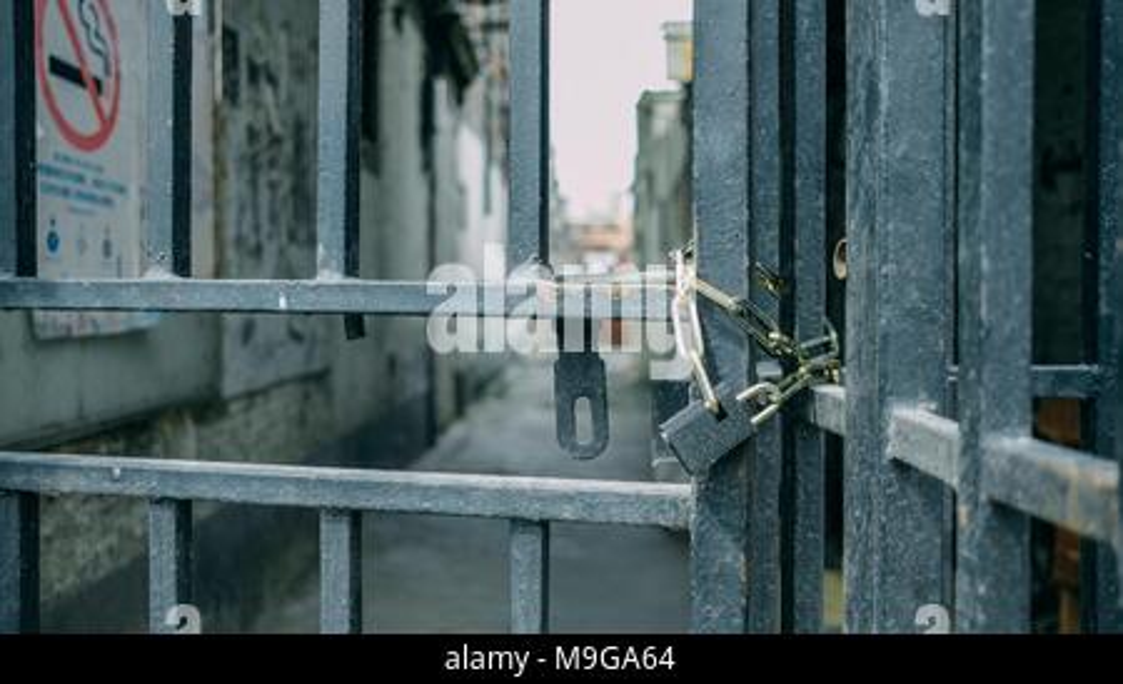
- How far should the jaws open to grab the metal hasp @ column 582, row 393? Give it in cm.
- around 3.3 cm
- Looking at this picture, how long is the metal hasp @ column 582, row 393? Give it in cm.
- around 8.4 cm
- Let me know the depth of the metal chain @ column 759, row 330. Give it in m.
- around 0.941 m
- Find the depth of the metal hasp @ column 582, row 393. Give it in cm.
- around 97.0 cm
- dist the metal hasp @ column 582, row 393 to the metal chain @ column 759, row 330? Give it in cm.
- around 11.7 cm
